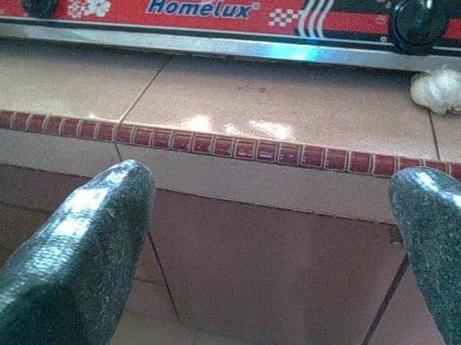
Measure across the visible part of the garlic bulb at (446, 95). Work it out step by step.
True size ≈ 3.6 cm
Endpoints: (446, 69), (446, 112)
Size in pixels = 112 − 69 = 43 px
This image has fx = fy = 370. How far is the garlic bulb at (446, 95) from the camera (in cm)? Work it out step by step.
Depth = focal length × true size ÷ size in pixels = 370 × 3.6 ÷ 43 = 31.0 cm
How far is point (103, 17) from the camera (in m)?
0.383
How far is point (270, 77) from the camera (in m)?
0.368
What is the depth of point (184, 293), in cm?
70.2
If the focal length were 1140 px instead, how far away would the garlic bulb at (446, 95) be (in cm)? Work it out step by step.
Depth = focal length × true size ÷ size in pixels = 1140 × 3.6 ÷ 43 = 95.4 cm
